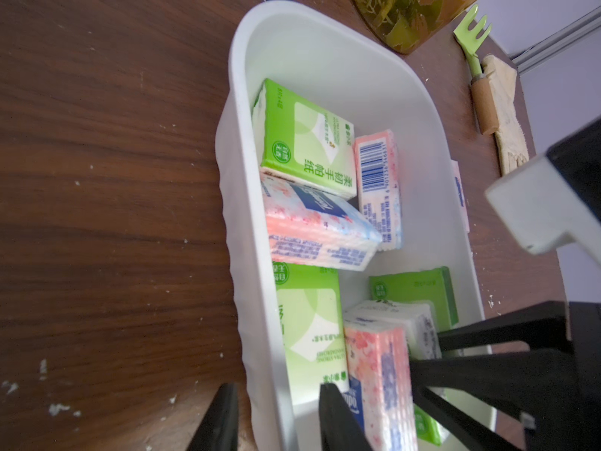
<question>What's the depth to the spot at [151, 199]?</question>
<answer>133 millimeters</answer>
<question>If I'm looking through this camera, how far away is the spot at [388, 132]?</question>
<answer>185 millimeters</answer>
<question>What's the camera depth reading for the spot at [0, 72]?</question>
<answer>109 millimeters</answer>
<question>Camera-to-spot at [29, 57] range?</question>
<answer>116 millimeters</answer>
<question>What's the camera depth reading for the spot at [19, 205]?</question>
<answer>102 millimeters</answer>
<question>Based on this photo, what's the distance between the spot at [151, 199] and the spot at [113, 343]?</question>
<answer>69 millimeters</answer>
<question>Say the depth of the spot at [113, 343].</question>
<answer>110 millimeters</answer>
